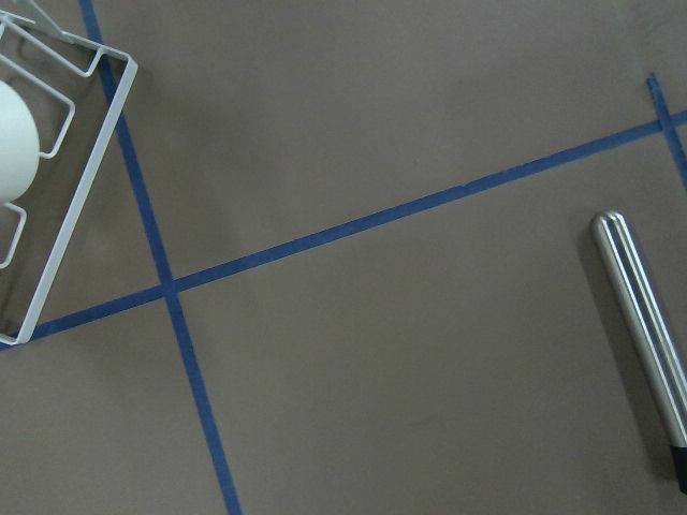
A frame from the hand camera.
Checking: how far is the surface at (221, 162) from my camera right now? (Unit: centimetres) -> 38.2 centimetres
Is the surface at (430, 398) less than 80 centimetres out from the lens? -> yep
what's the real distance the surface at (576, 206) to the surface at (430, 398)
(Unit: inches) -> 7.2 inches
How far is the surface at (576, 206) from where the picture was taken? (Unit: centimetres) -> 38.2 centimetres
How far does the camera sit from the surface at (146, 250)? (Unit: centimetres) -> 37.7 centimetres
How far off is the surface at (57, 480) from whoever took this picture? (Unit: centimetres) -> 36.5 centimetres
